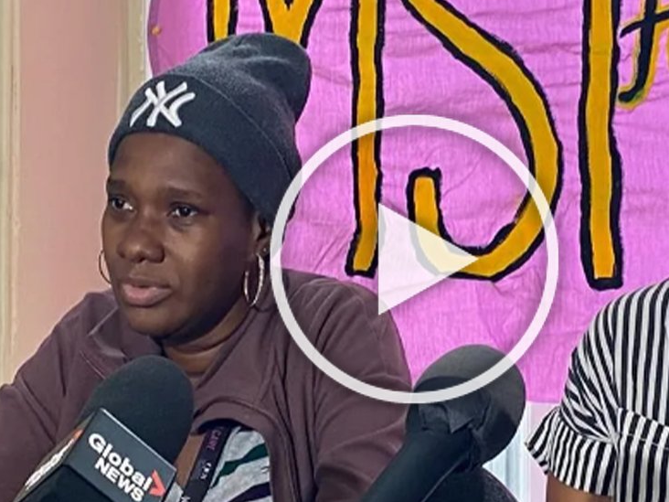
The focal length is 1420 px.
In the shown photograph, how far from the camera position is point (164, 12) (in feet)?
5.25

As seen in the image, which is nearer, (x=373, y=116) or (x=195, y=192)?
(x=195, y=192)

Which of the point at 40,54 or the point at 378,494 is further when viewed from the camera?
the point at 40,54

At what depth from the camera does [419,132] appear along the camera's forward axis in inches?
57.5

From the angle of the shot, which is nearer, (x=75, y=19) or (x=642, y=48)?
(x=642, y=48)

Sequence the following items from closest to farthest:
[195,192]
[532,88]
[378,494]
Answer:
[378,494] → [195,192] → [532,88]

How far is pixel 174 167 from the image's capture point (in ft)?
3.87

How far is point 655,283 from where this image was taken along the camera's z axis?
4.32 ft

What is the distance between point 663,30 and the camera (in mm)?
1360

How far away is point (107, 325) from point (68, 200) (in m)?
0.41

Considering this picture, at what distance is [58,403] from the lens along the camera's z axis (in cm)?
126

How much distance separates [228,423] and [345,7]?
52 centimetres

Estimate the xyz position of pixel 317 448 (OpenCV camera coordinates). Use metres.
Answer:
(-0.01, 0.16, 1.18)

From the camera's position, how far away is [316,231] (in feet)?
4.88

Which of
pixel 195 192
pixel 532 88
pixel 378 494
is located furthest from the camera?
pixel 532 88

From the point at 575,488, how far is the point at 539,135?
1.31 feet

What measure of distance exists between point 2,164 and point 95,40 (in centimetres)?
18

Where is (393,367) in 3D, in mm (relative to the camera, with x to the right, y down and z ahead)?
(50, 99, 1208)

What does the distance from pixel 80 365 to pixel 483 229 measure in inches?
16.9

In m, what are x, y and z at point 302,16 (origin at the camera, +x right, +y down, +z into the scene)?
(-0.03, -0.25, 1.52)

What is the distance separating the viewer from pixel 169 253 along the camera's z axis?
3.89 feet

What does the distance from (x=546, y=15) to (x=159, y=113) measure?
0.44 meters

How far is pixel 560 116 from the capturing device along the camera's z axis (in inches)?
54.9
